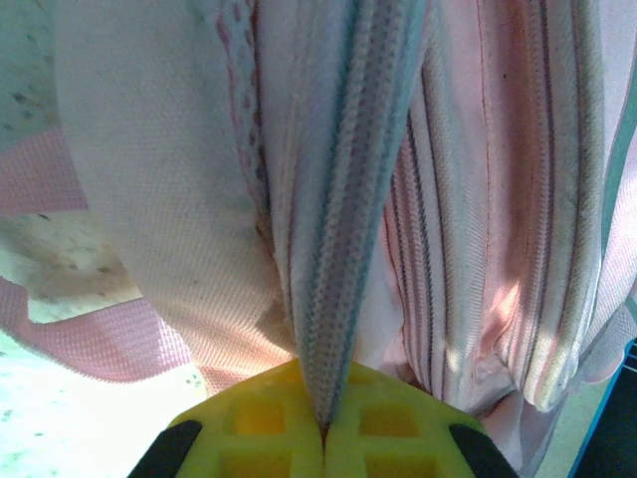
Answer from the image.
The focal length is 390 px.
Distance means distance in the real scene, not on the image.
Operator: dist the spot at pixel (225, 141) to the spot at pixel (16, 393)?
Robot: 11.3 centimeters
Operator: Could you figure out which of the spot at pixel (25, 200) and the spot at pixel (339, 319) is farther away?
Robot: The spot at pixel (25, 200)
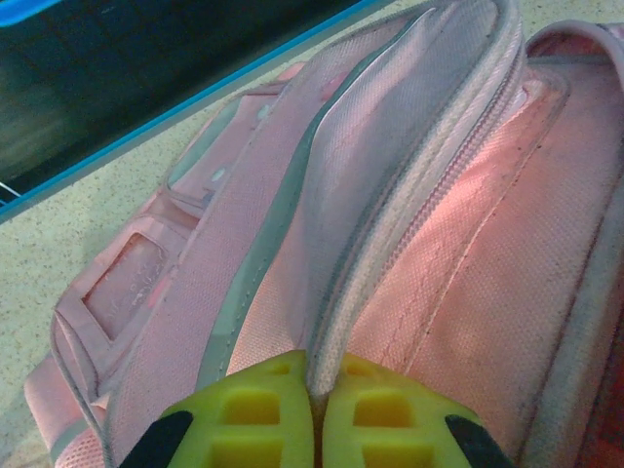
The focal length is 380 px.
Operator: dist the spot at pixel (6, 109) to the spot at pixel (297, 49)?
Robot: 32.4 centimeters
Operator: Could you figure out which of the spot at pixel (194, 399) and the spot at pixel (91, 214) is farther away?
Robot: The spot at pixel (91, 214)
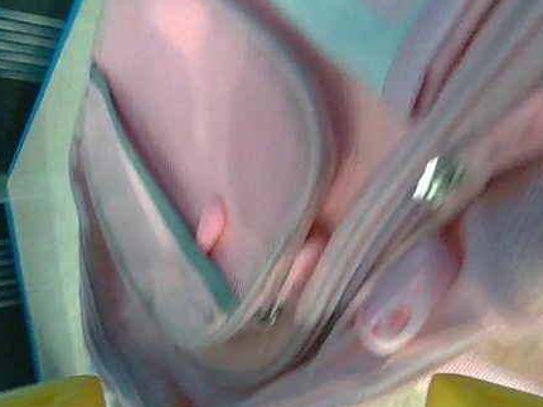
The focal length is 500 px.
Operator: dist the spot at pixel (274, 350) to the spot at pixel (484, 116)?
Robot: 12.1 centimeters
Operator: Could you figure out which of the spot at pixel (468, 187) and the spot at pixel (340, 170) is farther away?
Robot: The spot at pixel (340, 170)
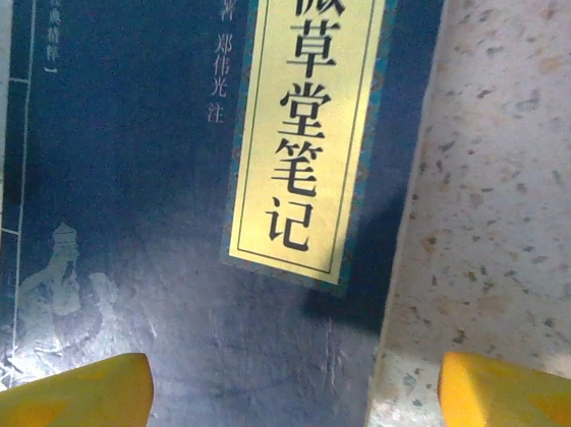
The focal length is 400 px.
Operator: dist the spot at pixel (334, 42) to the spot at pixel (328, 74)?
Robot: 0.7 centimeters
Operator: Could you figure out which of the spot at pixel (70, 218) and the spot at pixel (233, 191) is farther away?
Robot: The spot at pixel (70, 218)
